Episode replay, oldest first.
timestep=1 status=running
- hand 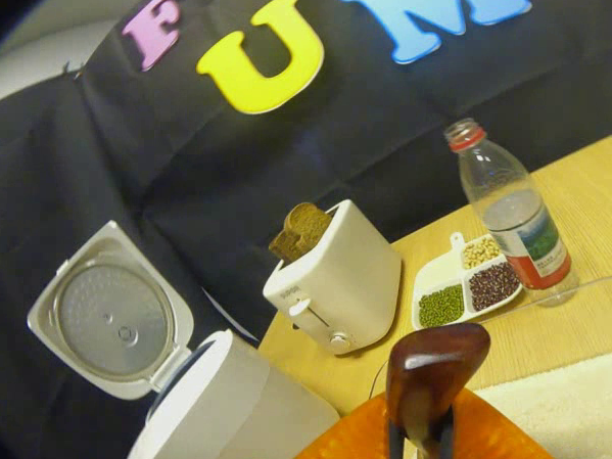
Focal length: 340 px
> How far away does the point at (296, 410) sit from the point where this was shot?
28.9 cm
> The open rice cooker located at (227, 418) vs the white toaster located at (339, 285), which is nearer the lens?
The open rice cooker
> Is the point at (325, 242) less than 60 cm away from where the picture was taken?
Yes
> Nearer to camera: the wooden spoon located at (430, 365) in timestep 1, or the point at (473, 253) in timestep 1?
The wooden spoon located at (430, 365) in timestep 1
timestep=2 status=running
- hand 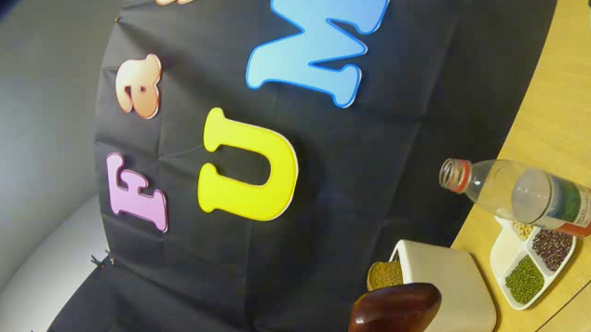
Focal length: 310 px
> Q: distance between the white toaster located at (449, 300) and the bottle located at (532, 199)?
25.8 cm
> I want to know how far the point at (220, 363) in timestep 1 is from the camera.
26.8 cm
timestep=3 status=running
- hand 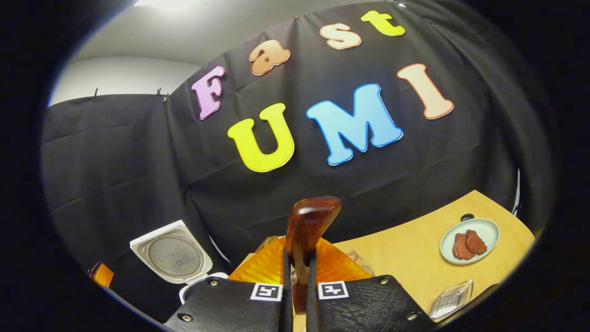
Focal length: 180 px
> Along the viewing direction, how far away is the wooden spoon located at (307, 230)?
8.7 cm
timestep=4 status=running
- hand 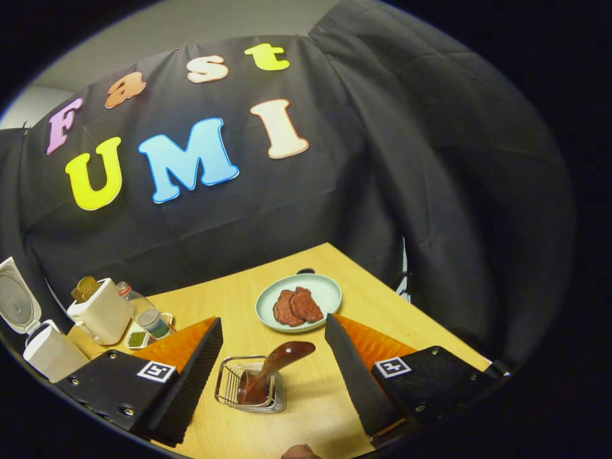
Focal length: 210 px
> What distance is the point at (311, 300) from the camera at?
43.3 cm
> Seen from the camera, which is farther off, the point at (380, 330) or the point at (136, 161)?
The point at (136, 161)
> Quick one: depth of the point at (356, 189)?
74.2 cm
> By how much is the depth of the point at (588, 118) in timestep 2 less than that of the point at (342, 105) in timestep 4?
40.4 cm
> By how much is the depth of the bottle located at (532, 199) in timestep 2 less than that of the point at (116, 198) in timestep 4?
34.3 cm
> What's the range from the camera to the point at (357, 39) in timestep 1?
62.8 cm
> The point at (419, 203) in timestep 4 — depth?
60.7 cm
